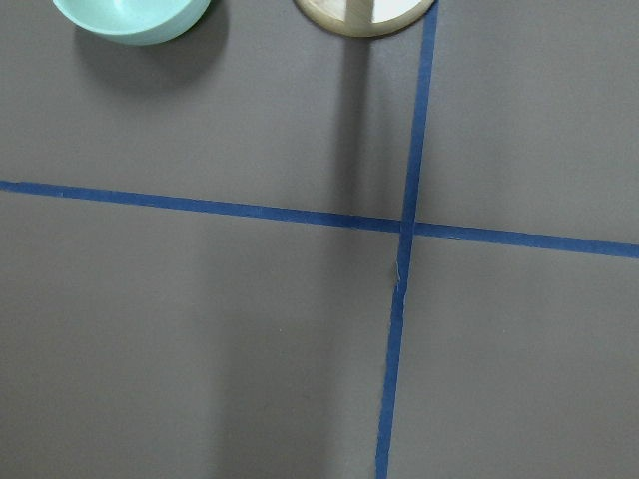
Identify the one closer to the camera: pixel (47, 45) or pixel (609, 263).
pixel (609, 263)

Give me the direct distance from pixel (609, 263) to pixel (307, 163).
approximately 24.0 centimeters

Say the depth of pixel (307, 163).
approximately 36.9 centimeters

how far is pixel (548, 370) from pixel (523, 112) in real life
approximately 19.6 centimeters

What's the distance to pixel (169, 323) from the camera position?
approximately 37.1 centimeters

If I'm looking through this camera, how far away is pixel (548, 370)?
approximately 34.0 centimeters

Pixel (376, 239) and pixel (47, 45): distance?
approximately 33.0 centimeters

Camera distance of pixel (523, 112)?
approximately 35.5 centimeters

